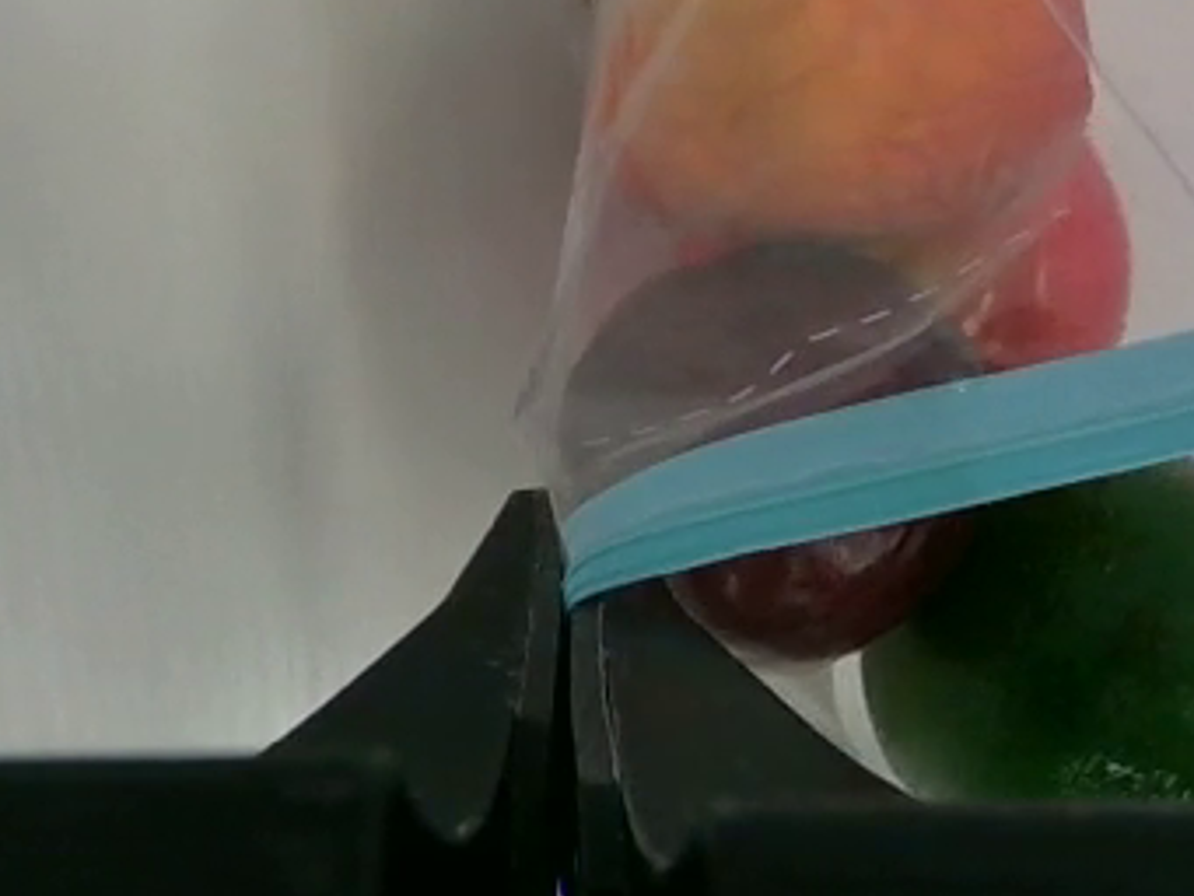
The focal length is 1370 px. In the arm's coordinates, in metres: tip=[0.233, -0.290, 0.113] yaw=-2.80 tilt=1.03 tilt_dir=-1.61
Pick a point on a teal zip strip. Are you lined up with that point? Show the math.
Teal zip strip: pixel (877, 456)
Going straight down, the gripper lands at: (565, 528)
Error right in the image ~ 0.012 m
Error up in the image ~ 0.009 m
Image right, in the arm's axes = (cos(yaw), sin(yaw)) = (cos(-2.80), sin(-2.80)) = (-0.942, -0.335)
Image up, in the arm's axes = (-sin(yaw), cos(yaw)) = (0.335, -0.942)
Move = error right * image right + error up * image up = 0.012 * (-0.942, -0.335) + 0.009 * (0.335, -0.942) = (-0.008, -0.012) m
Goal = tip + move = (0.233, -0.290) + (-0.008, -0.012) = (0.225, -0.302) m
Distance to move = sqrt((-0.008)**2 + (-0.012)**2) = 0.014 m
Lined up (within 0.02 m)? 0.014 < 0.02, so yes
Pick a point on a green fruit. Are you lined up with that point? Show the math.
Green fruit: pixel (1125, 638)
Going straight down, the gripper lands at: (565, 528)
Error right in the image ~ 0.063 m
Error up in the image ~ -0.014 m
Image right, in the arm's axes = (cos(yaw), sin(yaw)) = (cos(-2.80), sin(-2.80)) = (-0.942, -0.335)
Image up, in the arm's axes = (-sin(yaw), cos(yaw)) = (0.335, -0.942)
Move = error right * image right + error up * image up = 0.063 * (-0.942, -0.335) + (-0.014) * (0.335, -0.942) = (-0.064, -0.008) m
Goal = tip + move = (0.233, -0.290) + (-0.064, -0.008) = (0.169, -0.298) m
Distance to move = sqrt((-0.064)**2 + (-0.008)**2) = 0.064 m
Lined up (within 0.02 m)? 0.064 >= 0.02, so no
